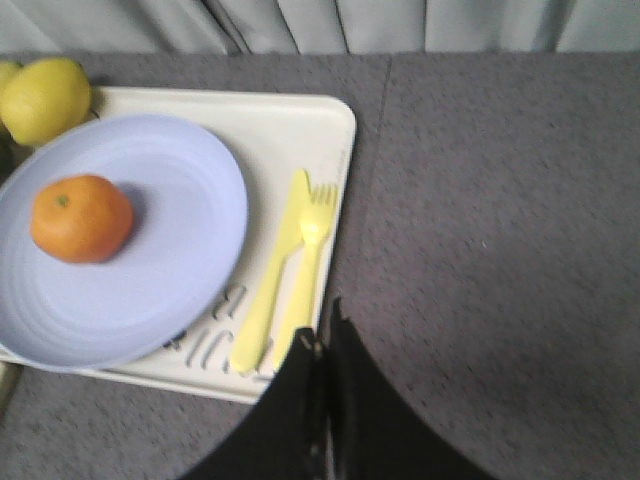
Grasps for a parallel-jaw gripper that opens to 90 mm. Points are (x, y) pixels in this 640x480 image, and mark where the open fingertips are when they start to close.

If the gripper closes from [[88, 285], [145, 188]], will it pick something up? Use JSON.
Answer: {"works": false, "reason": "slips"}

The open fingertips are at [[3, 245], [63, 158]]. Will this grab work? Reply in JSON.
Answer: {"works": false, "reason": "misses"}

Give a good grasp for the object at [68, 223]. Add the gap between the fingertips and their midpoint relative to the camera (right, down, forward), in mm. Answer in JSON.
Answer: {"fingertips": [[46, 269], [128, 180]], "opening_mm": 90, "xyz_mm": [-178, -4, 385]}

